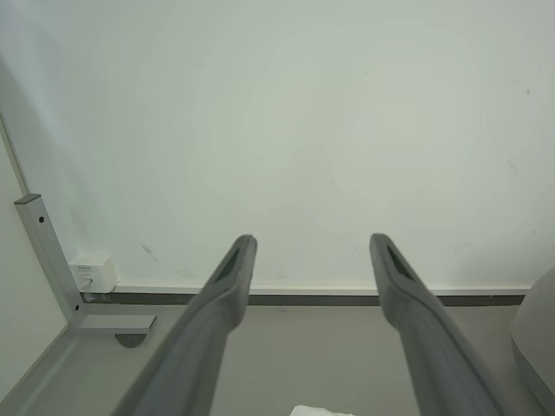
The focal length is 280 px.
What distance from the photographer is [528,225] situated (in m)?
0.662

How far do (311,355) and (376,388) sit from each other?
0.537ft

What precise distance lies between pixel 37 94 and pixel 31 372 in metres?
0.566

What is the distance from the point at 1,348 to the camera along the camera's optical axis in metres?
0.497

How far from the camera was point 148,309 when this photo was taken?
0.804 metres

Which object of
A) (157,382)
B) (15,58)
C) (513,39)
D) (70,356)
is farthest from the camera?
(70,356)

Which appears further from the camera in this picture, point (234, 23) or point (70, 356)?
point (70, 356)

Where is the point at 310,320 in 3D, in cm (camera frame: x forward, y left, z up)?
(75.9, -9.2, -31.5)

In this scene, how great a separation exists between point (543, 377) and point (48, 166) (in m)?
1.138

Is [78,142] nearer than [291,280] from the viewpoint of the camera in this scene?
Yes

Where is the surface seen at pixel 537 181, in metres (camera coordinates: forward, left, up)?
(0.614, -0.641, 0.067)

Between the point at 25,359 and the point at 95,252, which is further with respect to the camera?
the point at 95,252

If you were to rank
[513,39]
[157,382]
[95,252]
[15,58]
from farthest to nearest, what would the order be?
[95,252] → [15,58] → [513,39] → [157,382]

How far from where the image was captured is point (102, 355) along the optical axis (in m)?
0.680

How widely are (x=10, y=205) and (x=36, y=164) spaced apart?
20.1 centimetres

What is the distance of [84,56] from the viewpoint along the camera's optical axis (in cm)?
58.9

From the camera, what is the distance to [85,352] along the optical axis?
0.685 metres

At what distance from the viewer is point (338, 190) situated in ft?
2.172

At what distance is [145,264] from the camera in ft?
2.563

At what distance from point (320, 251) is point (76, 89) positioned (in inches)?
25.68

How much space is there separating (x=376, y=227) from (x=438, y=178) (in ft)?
0.619

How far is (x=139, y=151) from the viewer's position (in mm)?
658

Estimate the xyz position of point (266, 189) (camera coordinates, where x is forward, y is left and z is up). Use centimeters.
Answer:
(67.3, 2.3, 4.3)
